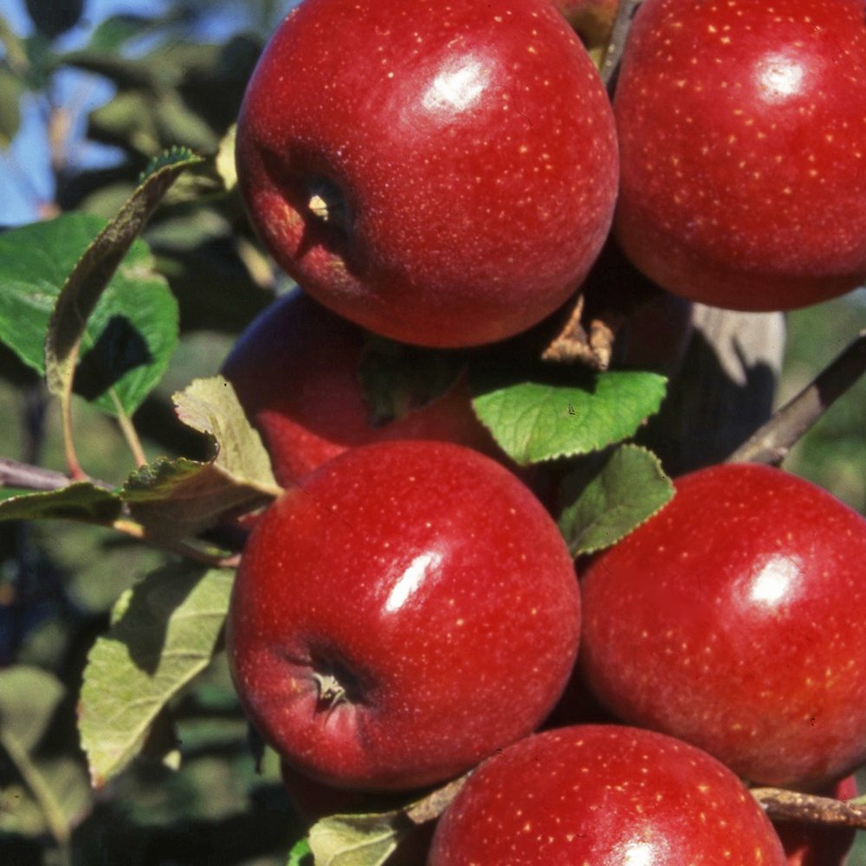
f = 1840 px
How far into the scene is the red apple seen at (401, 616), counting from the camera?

Somewhere near 359 millimetres.

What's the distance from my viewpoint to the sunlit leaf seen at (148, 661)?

Close to 416 millimetres.

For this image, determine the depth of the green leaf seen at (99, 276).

Somewhere near 417 millimetres.

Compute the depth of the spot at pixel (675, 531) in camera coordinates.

Estimated at 384 millimetres.

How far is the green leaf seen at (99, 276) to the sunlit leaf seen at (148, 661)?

Best guess: 88 millimetres.

